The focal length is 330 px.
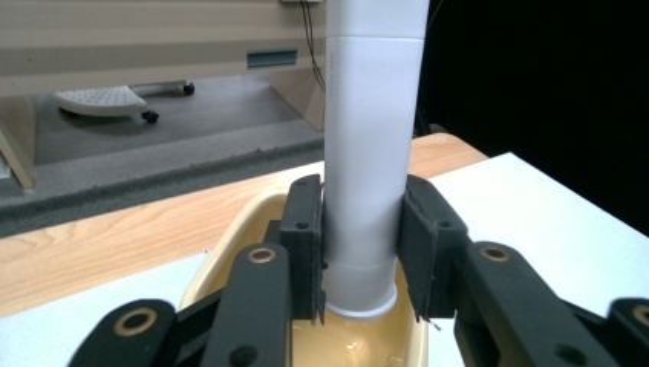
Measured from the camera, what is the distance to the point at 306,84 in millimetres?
1632

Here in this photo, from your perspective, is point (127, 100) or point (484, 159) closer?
point (484, 159)

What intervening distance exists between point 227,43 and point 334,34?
125.1 cm

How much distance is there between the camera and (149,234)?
287 mm

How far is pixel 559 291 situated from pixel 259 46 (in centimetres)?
123.3

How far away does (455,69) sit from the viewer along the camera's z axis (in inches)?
52.83

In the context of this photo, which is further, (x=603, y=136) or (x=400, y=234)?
(x=603, y=136)

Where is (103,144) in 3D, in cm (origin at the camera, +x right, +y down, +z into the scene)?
(-91.9, -16.3, 136.6)

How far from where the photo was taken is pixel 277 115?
1.732 meters

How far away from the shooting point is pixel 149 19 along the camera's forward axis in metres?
1.026

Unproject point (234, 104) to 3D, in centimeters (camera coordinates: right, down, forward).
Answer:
(-48.2, -42.3, 177.4)

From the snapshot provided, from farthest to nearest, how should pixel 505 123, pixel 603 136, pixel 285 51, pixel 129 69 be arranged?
pixel 285 51 → pixel 505 123 → pixel 129 69 → pixel 603 136

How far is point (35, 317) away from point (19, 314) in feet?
0.035

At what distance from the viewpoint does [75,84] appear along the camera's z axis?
103.2 cm

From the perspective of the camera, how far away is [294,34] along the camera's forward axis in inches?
50.76

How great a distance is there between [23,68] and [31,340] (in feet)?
3.631

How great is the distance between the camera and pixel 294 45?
1315 mm

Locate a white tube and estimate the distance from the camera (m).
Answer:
(371, 153), 0.084 m
